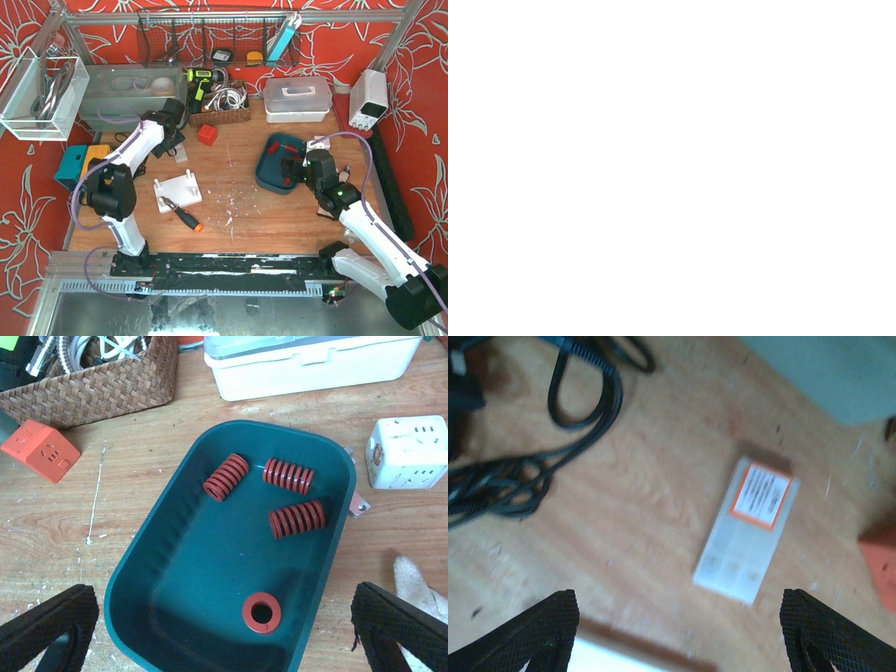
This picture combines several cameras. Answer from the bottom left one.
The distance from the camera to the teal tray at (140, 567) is 10.1 in.
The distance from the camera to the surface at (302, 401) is 14.9 in.
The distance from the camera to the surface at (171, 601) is 10.8 in.
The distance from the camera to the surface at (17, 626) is 2.5 in.
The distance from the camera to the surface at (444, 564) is 9.7 in.
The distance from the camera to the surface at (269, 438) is 11.5 in.
